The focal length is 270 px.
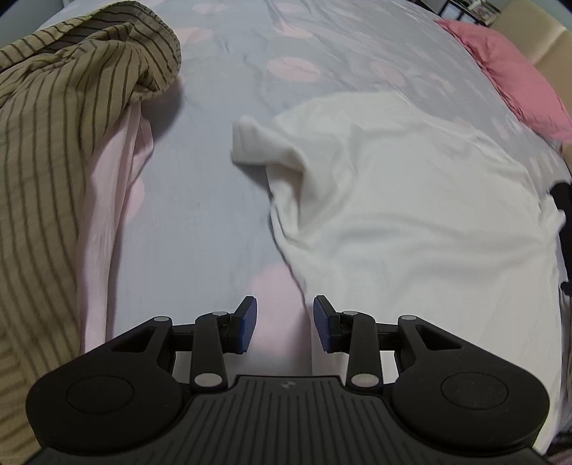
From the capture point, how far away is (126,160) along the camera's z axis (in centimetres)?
18.4

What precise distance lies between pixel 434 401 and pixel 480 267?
0.977 feet

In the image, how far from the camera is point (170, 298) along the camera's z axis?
0.18 meters

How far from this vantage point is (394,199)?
0.26 metres

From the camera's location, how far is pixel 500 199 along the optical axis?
0.33m

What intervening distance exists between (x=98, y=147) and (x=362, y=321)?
20.1 centimetres

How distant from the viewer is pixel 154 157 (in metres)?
0.22

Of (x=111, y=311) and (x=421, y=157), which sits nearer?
(x=111, y=311)

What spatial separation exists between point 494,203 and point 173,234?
0.43 meters

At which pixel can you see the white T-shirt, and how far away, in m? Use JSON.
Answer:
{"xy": [411, 222], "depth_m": 0.258}

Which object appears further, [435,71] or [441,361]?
[435,71]

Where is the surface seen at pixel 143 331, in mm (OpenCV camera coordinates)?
(-53, 34, 84)

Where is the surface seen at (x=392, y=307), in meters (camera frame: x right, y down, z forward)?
(0.093, 0.061, 0.219)

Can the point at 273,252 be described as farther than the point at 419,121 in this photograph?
No

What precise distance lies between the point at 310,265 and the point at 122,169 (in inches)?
6.80

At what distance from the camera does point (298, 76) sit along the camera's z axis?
30.8 centimetres

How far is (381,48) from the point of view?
42.2 centimetres

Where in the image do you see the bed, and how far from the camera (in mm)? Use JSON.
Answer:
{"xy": [200, 200], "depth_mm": 214}

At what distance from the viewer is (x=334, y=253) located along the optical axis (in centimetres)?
22.5
